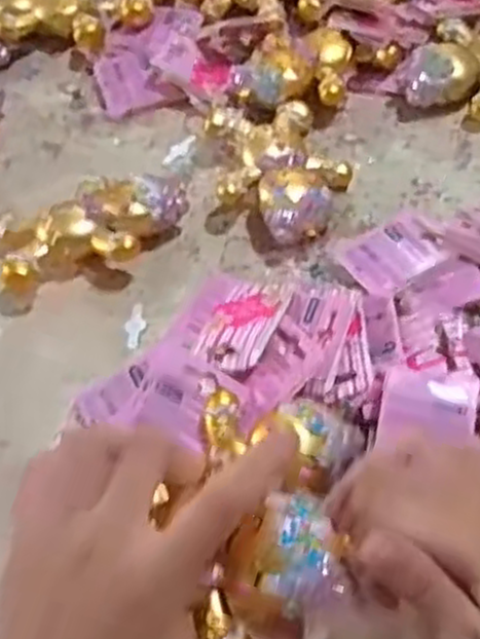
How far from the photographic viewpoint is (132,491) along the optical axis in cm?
30.0

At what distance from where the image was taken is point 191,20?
1.938 ft

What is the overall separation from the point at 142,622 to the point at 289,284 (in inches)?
7.95

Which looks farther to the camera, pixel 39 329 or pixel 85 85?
pixel 85 85

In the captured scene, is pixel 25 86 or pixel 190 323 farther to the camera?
pixel 25 86

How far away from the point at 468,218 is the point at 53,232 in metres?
0.240

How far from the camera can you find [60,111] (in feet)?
1.846

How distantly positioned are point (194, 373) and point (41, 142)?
9.07 inches

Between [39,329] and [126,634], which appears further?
[39,329]

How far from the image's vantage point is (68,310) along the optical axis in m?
0.470

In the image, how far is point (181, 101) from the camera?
548 mm

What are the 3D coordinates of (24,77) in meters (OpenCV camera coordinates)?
(-0.154, -0.175, 0.586)

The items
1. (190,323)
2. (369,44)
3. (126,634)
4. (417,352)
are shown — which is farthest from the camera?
(369,44)

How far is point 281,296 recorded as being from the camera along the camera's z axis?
0.429m

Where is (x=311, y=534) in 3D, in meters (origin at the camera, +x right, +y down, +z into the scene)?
(0.026, 0.078, 0.285)

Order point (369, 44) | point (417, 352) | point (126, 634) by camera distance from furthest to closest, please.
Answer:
point (369, 44), point (417, 352), point (126, 634)

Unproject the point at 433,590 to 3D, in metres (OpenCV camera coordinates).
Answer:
(0.070, 0.098, 0.281)

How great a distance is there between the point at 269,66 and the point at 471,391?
265mm

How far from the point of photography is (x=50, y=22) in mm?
585

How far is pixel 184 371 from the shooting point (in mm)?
412

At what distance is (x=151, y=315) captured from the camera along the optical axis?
1.520ft

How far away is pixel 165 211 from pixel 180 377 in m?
0.113

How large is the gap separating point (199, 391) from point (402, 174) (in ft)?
0.669
